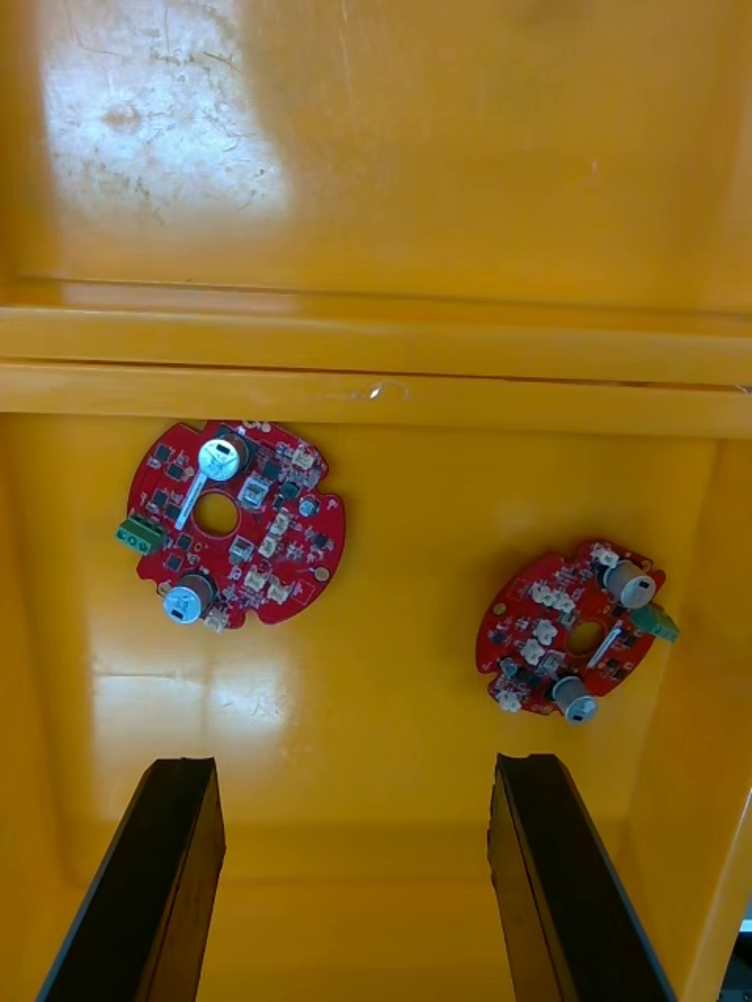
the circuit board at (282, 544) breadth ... 9.1 cm.
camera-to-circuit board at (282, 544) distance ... 25.4 cm.
